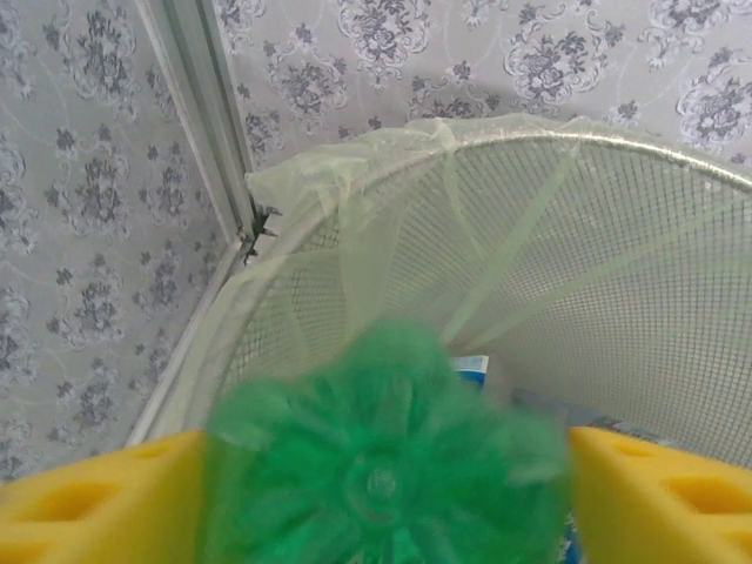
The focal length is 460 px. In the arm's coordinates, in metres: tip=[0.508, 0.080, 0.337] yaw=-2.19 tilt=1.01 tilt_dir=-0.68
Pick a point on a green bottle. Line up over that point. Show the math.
Green bottle: pixel (382, 470)
Spot straight below the gripper: (384, 464)
Gap right in the image ≈ 0.000 m
Gap up in the image ≈ -0.001 m
Image right, in the arm's axes = (cos(yaw), sin(yaw)) = (cos(-2.19), sin(-2.19)) = (-0.580, -0.814)
Image up, in the arm's axes = (-sin(yaw), cos(yaw)) = (0.814, -0.580)
Move = gap right × image right + gap up × image up = 0.000 × (-0.580, -0.814) + (-0.001) × (0.814, -0.580) = (-0.001, 0.001) m
New position = tip + move = (0.508, 0.080) + (-0.001, 0.001) = (0.507, 0.081) m
Distance to move = √((-0.001)² + 0.001²) = 0.001 m
Lined up to begin with (within 0.02 m)? 0.001 < 0.02, so yes
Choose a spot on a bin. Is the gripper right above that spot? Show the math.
Bin: pixel (564, 270)
Spot straight below the gripper: (384, 464)
Gap right in the image ≈ 0.108 m
Gap up in the image ≈ 0.122 m
Image right, in the arm's axes = (cos(yaw), sin(yaw)) = (cos(-2.19), sin(-2.19)) = (-0.580, -0.814)
Image up, in the arm's axes = (-sin(yaw), cos(yaw)) = (0.814, -0.580)
Move = gap right × image right + gap up × image up = 0.108 × (-0.580, -0.814) + 0.122 × (0.814, -0.580) = (0.037, -0.159) m
New position = tip + move = (0.508, 0.080) + (0.037, -0.159) = (0.545, -0.079) m
Distance to move = √(0.037² + (-0.159)²) = 0.163 m
Lined up (within 0.02 m)? 0.163 ≥ 0.02, so no
